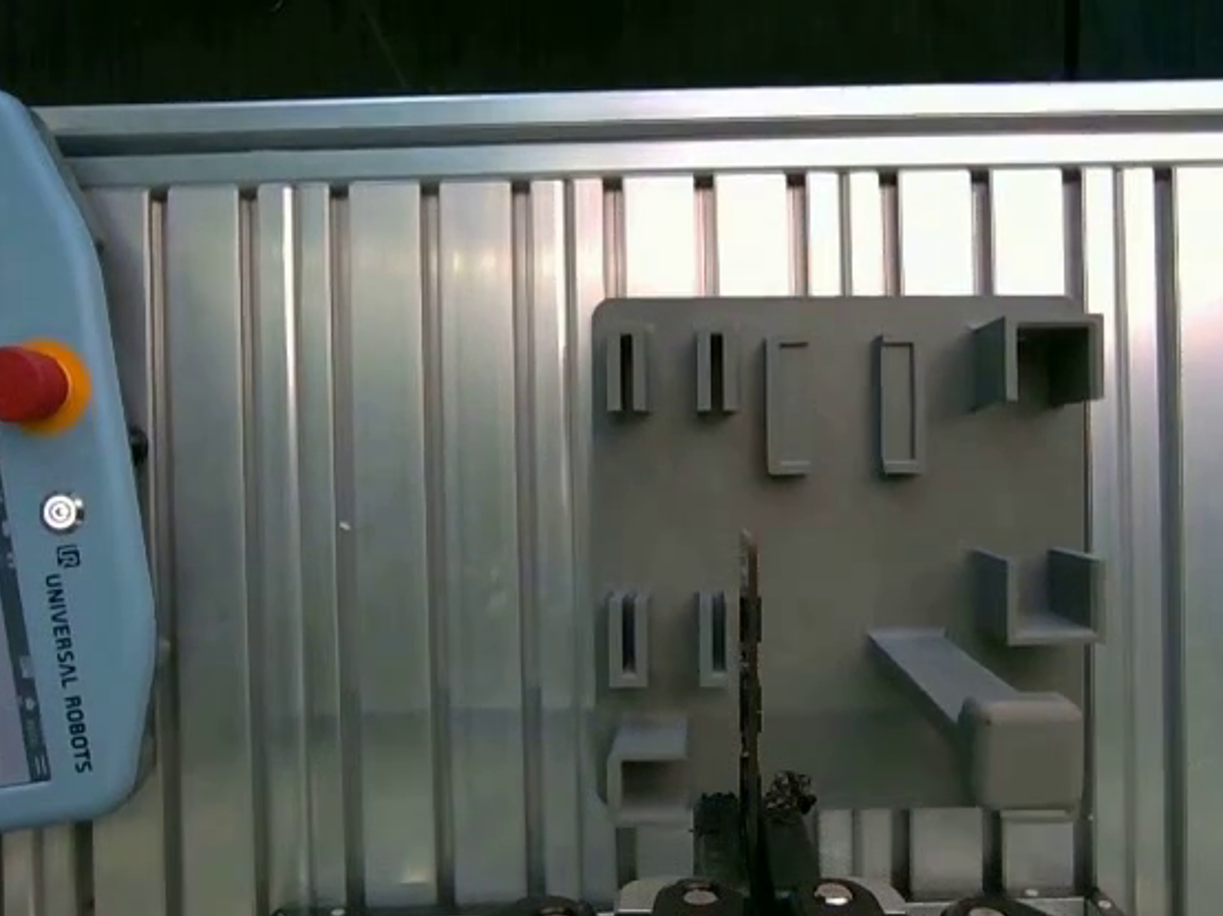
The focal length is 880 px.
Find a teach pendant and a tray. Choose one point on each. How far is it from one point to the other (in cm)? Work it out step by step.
Teach pendant: at (56, 548), depth ≈ 33.9 cm
Tray: at (835, 570), depth ≈ 37.0 cm
Gap across the image ≈ 31.0 cm
Depth gap = 37.0 - 33.9 = 3.1 cm
Distance = √(gap across the image² + depth gap²) = √(31.0² + 3.1²) = 31.2 cm
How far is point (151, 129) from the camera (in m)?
0.372
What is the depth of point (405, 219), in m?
0.375
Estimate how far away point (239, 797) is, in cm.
37.6
